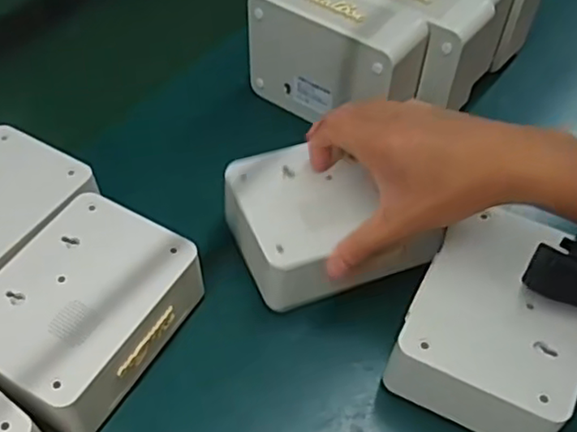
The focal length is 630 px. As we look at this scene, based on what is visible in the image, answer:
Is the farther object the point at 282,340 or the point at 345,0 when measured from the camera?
the point at 345,0

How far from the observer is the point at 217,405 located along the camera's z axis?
0.405 metres

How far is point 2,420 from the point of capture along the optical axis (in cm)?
33.6

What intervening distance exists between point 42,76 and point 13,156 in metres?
0.211

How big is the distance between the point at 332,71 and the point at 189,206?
15.7cm

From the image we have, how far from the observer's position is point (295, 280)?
445 millimetres

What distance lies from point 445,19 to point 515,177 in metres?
0.179

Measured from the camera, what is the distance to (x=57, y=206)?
437mm

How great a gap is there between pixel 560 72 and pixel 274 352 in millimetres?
956

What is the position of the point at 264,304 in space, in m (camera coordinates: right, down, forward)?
(-0.018, 0.064, 0.451)

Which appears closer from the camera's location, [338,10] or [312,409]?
[312,409]

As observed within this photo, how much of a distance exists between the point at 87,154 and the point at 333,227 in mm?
276

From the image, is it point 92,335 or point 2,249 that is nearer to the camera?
point 92,335

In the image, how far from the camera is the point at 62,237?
0.420 meters

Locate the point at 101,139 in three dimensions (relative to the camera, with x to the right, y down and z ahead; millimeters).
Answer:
(-179, -72, 601)

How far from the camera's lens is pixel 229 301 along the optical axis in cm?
45.3

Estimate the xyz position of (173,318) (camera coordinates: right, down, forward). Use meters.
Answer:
(-0.077, 0.069, 0.413)

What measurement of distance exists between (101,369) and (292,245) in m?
0.148

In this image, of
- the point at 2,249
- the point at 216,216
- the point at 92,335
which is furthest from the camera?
the point at 216,216

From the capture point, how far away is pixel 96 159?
585mm

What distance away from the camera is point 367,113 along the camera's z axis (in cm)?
43.4

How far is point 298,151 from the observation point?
0.478 m

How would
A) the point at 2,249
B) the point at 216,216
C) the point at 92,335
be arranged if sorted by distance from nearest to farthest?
the point at 92,335 < the point at 2,249 < the point at 216,216
